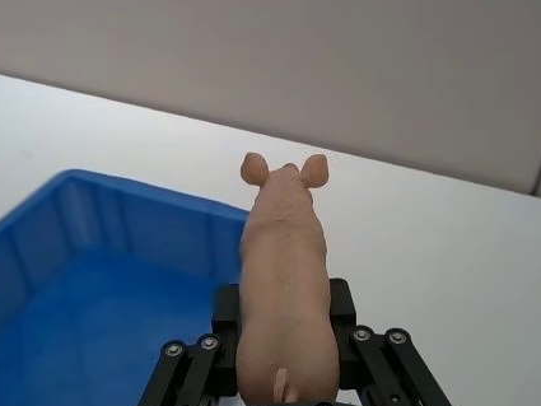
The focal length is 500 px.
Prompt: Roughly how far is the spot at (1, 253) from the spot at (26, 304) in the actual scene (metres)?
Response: 0.051 m

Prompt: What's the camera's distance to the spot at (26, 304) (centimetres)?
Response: 36.2 cm

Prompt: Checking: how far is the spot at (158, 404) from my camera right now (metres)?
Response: 0.126 m

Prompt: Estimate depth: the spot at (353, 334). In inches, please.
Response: 5.9 in

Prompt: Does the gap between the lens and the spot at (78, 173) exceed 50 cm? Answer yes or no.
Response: no

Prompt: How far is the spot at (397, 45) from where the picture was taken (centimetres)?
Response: 46.3 cm

